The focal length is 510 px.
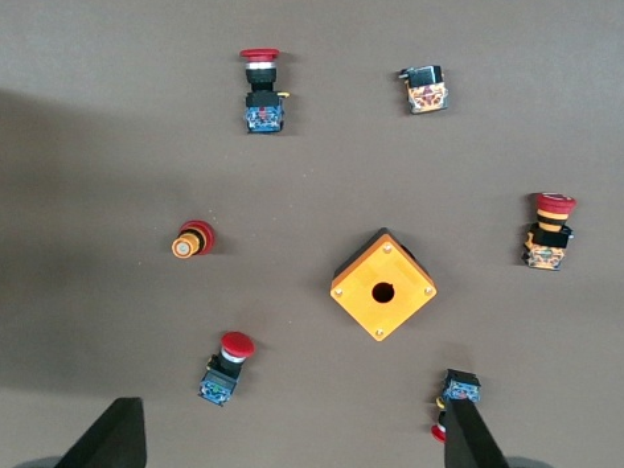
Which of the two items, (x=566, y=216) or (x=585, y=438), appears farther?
(x=585, y=438)

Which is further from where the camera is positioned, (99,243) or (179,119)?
(99,243)

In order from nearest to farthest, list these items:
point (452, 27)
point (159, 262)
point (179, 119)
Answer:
point (452, 27), point (179, 119), point (159, 262)

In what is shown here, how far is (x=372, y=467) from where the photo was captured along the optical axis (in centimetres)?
60.5

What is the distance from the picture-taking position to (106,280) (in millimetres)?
578

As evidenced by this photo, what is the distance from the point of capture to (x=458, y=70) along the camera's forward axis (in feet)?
1.613

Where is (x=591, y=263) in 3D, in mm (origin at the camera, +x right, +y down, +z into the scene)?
(295, 31, 524)

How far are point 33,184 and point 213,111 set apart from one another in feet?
0.697

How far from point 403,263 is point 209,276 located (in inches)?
8.54

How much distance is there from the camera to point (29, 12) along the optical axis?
51.7cm

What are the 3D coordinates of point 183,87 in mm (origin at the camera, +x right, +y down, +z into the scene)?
(-128, -146, 520)

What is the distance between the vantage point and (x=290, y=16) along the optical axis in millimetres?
495

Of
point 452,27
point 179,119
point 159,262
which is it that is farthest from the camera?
point 159,262

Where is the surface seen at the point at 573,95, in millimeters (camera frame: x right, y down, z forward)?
(255, -135, 487)

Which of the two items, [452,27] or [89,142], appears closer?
[452,27]

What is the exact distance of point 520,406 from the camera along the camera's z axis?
1.868ft

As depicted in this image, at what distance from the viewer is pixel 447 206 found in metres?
0.524

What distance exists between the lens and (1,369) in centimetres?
61.7

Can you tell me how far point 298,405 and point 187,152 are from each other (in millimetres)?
310

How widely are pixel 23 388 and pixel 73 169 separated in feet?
0.906

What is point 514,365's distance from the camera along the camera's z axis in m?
0.558

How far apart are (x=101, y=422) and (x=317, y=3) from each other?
0.449m

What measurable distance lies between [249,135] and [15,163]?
0.253m
